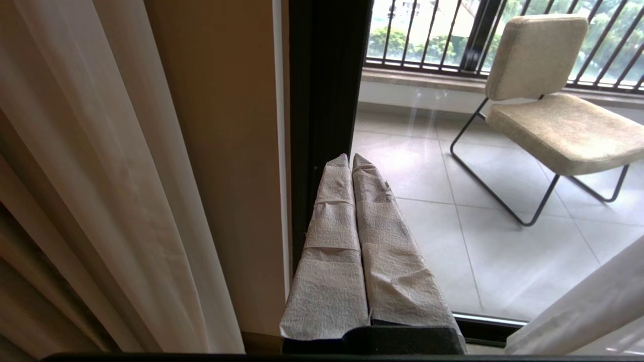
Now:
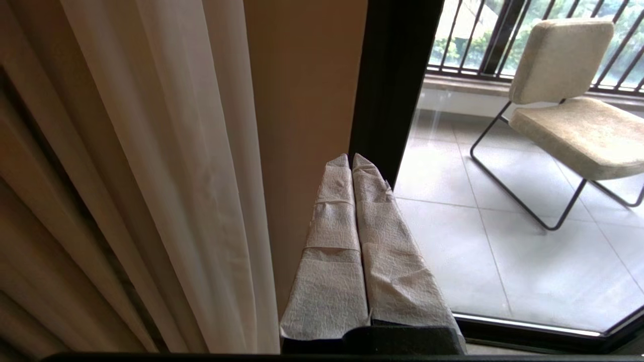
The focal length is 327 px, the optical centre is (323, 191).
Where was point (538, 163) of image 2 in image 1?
[518, 159]
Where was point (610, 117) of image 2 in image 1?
[585, 113]
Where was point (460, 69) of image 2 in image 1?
[440, 66]
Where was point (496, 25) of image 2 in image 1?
[475, 22]
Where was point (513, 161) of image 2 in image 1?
[493, 158]
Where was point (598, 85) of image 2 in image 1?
[578, 81]
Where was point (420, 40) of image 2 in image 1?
[354, 32]
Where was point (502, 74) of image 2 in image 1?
[482, 71]
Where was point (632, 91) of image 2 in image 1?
[611, 87]
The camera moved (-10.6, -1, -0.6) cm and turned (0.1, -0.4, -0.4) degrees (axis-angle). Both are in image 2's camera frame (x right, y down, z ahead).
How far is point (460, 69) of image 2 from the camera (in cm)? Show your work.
In image 1: (440, 66)
Lens distortion: small
Without the rotation = (440, 66) rotated by (-0.1, 0.4, 0.4) degrees = (443, 67)
Shift in x = 443 − 460 = -17 px
Pixels from centre = 443 − 323 = 120 px
Depth = (focal length × move right − pixels from centre × move ahead) / shift = (327 × (-10.6) − 120 × (-0.6)) / (-17) = (-3466.2 − (-72)) / (-17) = -3394.2 / (-17) = 199.7 cm
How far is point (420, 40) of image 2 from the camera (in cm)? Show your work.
In image 1: (354, 32)
Lens distortion: small
Without the rotation = (354, 32) rotated by (-0.1, 0.4, 0.4) degrees = (357, 33)
Shift in x = 357 − 420 = -63 px
Pixels from centre = 357 − 323 = 34 px
Depth = (focal length × move right − pixels from centre × move ahead) / shift = (327 × (-10.6) − 34 × (-0.6)) / (-63) = (-3466.2 − (-20.4)) / (-63) = -3445.8 / (-63) = 54.7 cm
